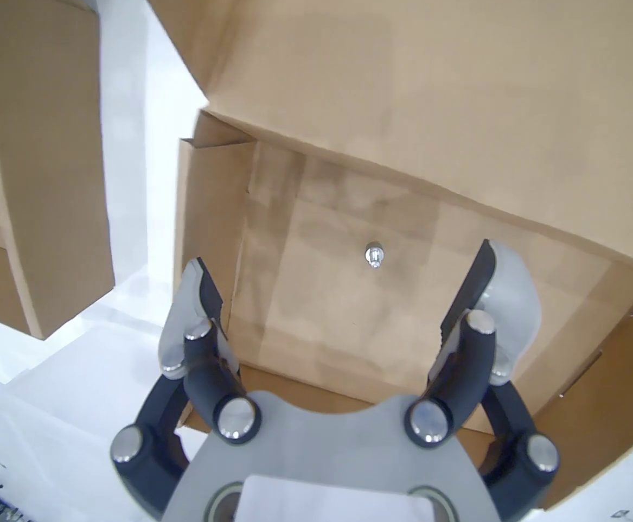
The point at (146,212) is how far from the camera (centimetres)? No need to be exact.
The camera is separated from the point at (146,212) by 20 cm.

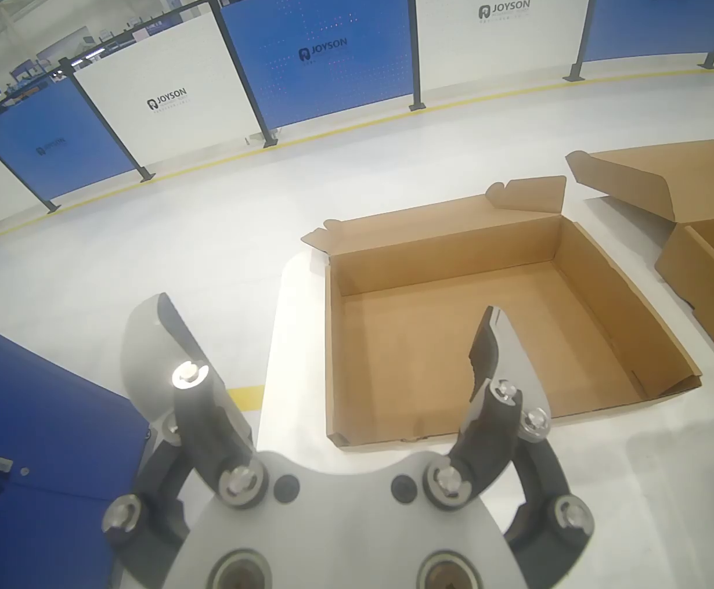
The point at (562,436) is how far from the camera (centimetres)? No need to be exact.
The camera is separated from the point at (562,436) by 26 cm.

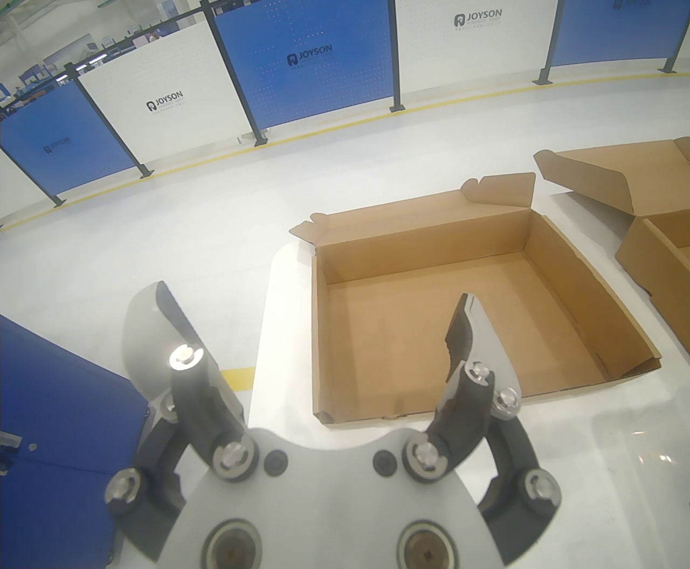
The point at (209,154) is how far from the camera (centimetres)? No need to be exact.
The camera is separated from the point at (209,154) by 301 cm.

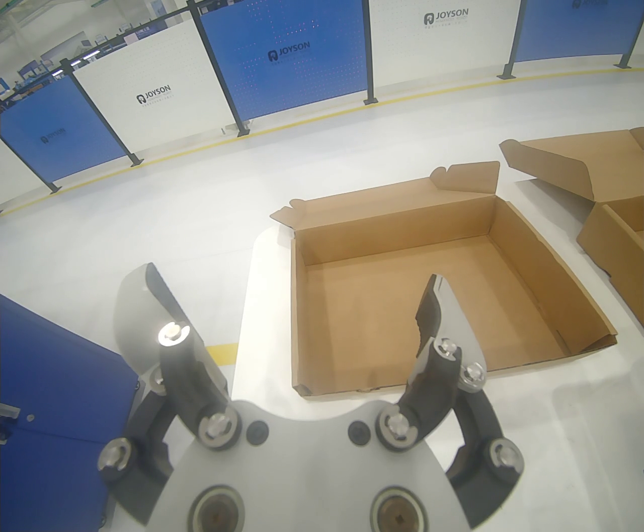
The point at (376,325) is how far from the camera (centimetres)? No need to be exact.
The camera is separated from the point at (376,325) by 32 cm.

